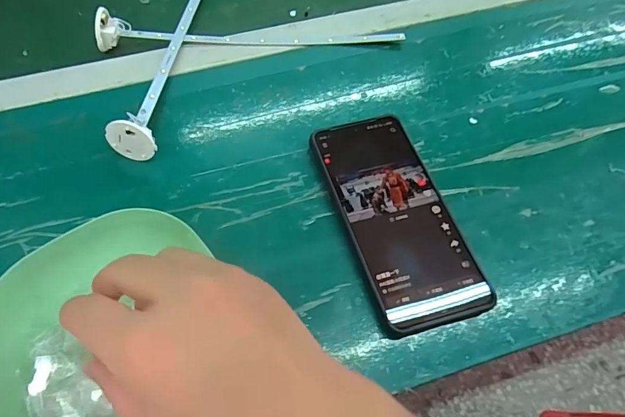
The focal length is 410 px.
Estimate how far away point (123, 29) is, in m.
0.38
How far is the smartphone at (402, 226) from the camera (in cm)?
29.6
